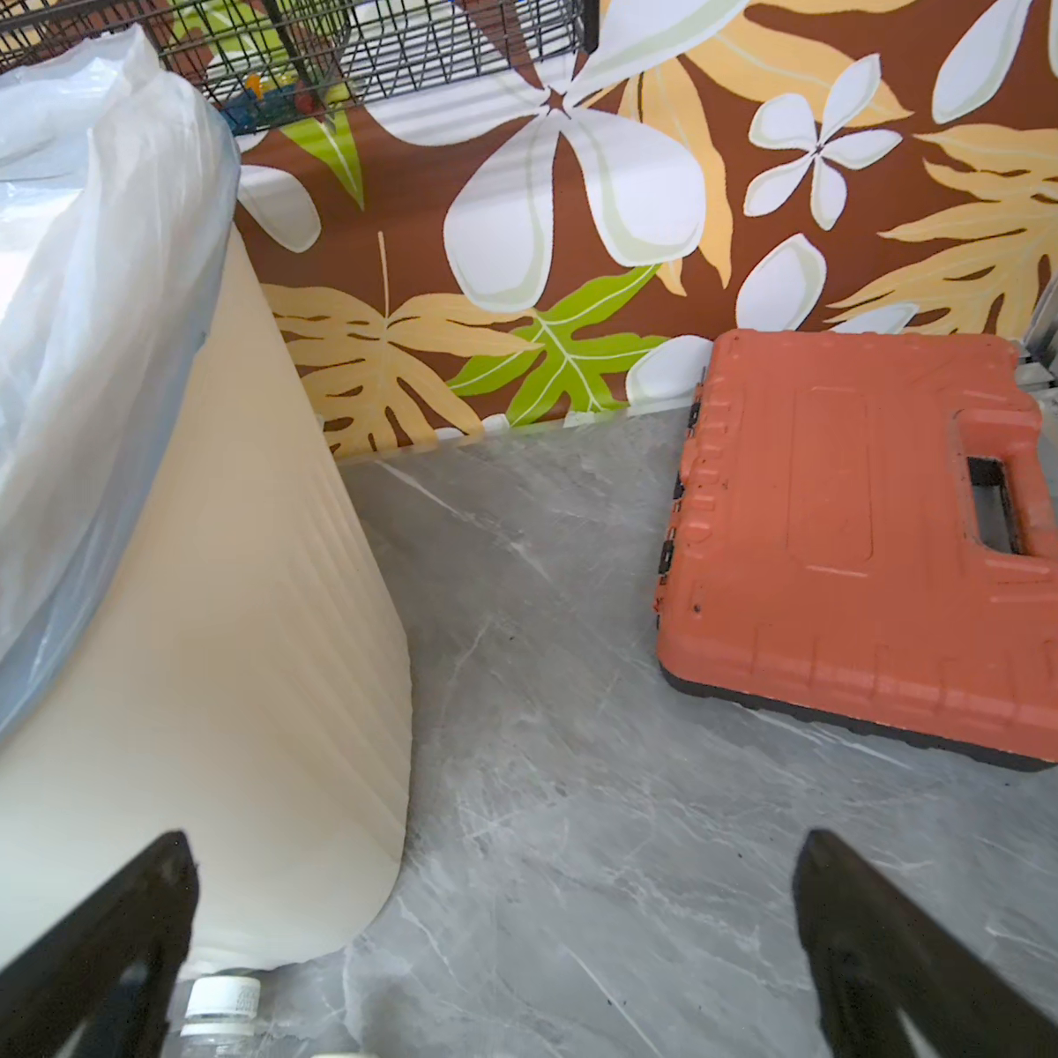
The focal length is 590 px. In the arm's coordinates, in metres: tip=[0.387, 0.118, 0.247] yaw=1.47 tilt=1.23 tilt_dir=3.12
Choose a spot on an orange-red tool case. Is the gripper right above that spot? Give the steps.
Orange-red tool case: pixel (839, 604)
Spot straight below the gripper: (603, 1031)
Gap right in the image ≈ 0.143 m
Gap up in the image ≈ 0.154 m
Image right, in the arm's axes = (cos(yaw), sin(yaw)) = (cos(1.47), sin(1.47)) = (0.101, 0.995)
Image up, in the arm's axes = (-sin(yaw), cos(yaw)) = (-0.995, 0.101)
Move = gap right · image right + gap up · image up = 0.143 · (0.101, 0.995) + 0.154 · (-0.995, 0.101) = (-0.139, 0.158) m
Goal = tip + move = (0.387, 0.118) + (-0.139, 0.158) = (0.248, 0.276) m
Length of the move = √((-0.139)² + 0.158²) = 0.210 m
Lined up (within 0.02 m)? 0.210 ≥ 0.02, so no
